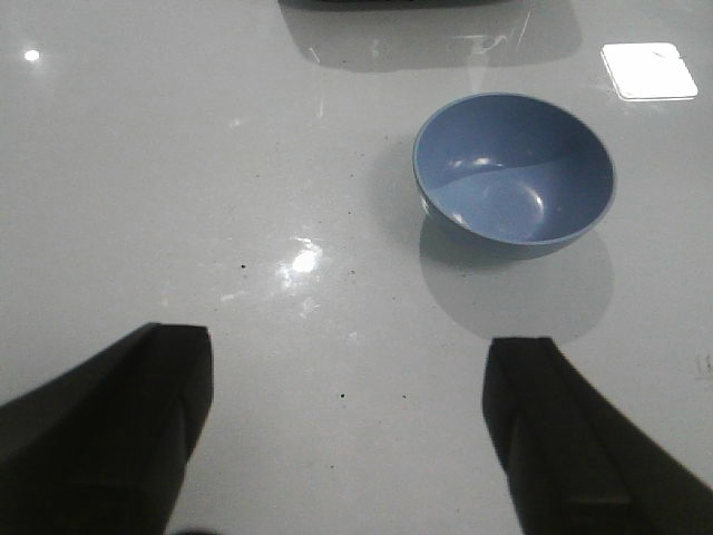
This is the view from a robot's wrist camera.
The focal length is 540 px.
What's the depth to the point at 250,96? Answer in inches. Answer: 19.0 in.
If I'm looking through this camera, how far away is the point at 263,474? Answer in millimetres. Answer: 311 mm.
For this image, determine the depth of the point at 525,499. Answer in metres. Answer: 0.085 m.
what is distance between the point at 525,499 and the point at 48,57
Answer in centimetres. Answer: 56.6 cm.
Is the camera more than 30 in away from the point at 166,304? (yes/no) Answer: No.
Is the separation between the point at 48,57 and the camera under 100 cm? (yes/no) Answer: Yes.
